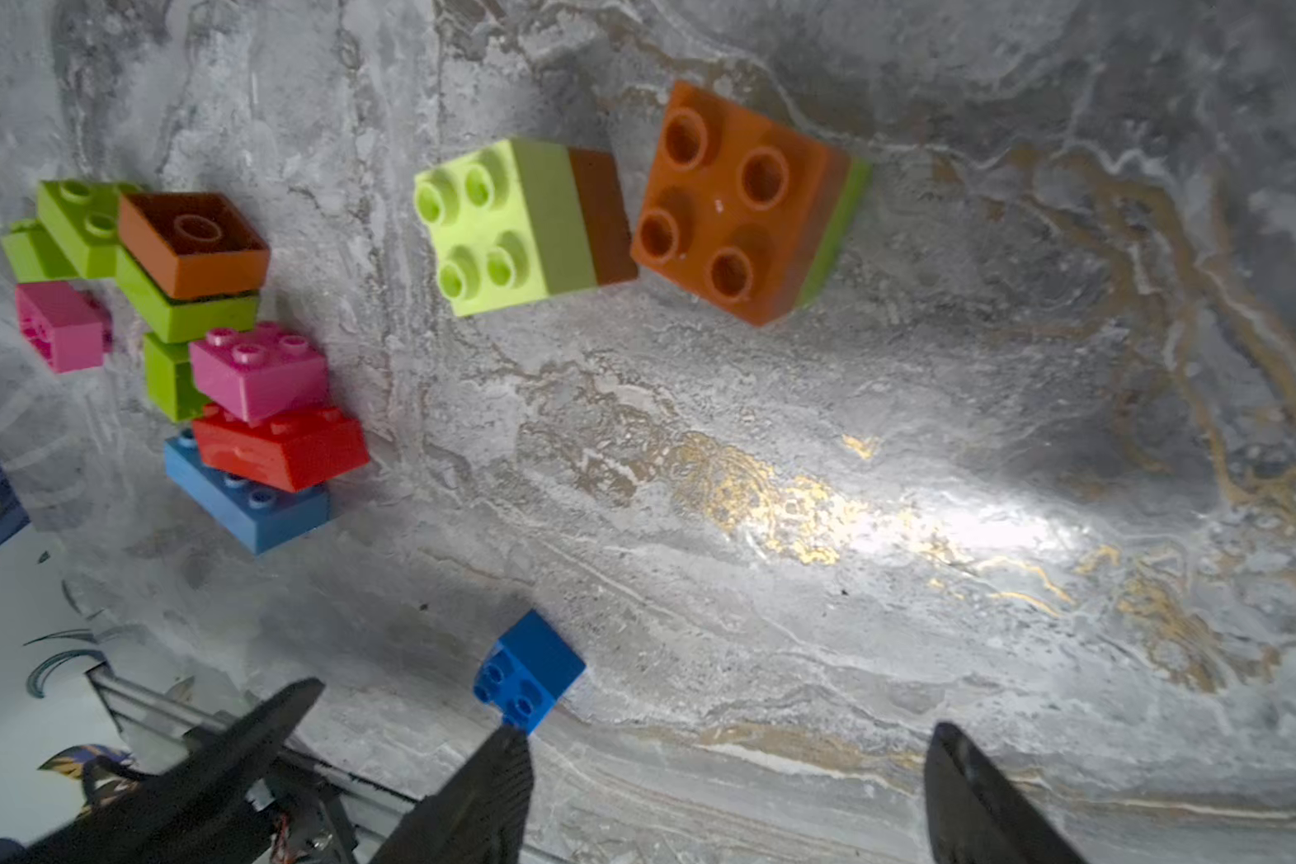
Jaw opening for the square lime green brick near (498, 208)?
1.4 inches
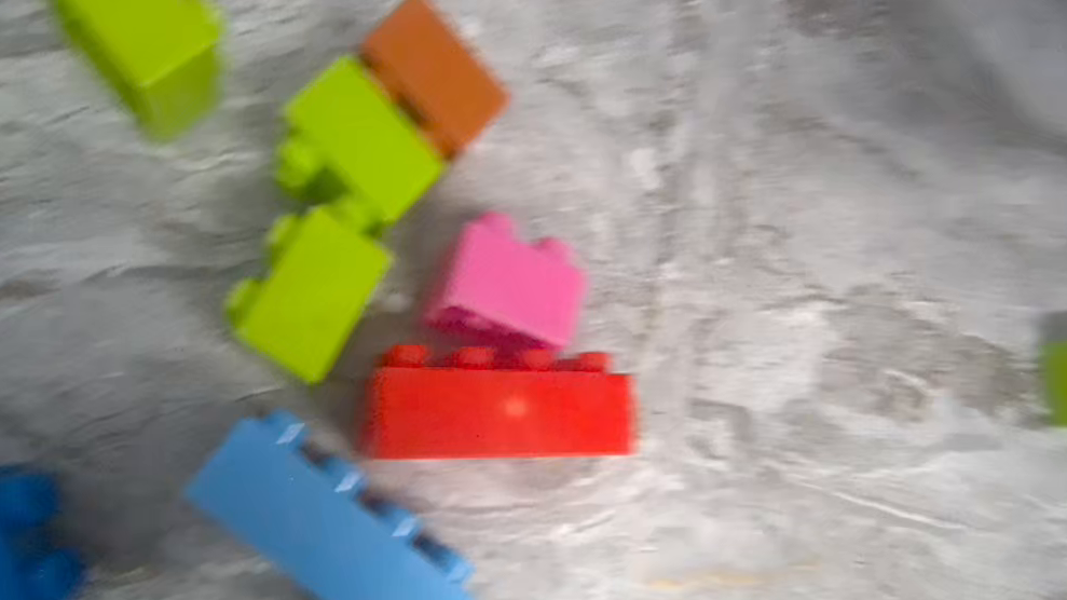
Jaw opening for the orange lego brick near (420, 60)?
0.8 inches
